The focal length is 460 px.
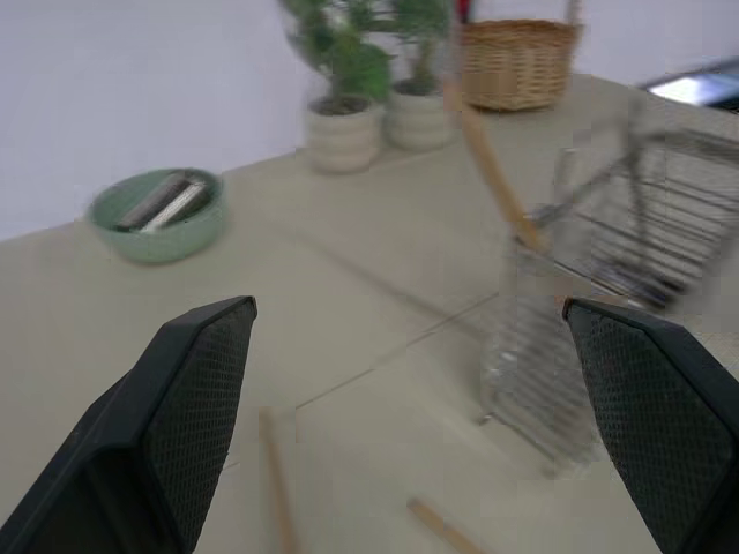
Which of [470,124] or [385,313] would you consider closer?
[470,124]

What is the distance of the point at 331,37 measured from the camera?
0.516 meters

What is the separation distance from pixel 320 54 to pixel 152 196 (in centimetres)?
24.7

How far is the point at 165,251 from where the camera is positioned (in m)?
0.455

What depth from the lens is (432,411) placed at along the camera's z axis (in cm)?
32.1

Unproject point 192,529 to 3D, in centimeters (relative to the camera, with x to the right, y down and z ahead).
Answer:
(-2.7, 3.8, 7.0)

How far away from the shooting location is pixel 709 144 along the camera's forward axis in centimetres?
30.4

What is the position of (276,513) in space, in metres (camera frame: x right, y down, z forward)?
(-0.055, 0.138, 0.270)

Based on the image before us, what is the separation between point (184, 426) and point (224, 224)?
1.586 ft

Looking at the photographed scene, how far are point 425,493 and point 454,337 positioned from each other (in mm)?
133

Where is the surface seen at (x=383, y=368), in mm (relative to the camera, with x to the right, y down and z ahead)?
(11, 69, 354)

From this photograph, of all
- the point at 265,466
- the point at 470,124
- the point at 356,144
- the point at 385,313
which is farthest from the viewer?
the point at 356,144

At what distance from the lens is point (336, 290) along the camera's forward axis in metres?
0.425

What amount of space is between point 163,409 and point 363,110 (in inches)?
22.28

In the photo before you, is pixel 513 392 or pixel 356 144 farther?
pixel 356 144

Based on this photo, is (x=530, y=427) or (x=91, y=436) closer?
(x=91, y=436)

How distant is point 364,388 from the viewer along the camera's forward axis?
1.113 feet

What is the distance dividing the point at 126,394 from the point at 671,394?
0.258 ft

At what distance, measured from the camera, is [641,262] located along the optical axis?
1.211 feet

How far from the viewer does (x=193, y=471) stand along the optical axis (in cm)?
7.0

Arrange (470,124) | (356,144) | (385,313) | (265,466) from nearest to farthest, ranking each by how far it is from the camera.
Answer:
(470,124), (265,466), (385,313), (356,144)

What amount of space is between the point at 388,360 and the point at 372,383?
25mm

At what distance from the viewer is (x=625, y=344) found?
8.0cm
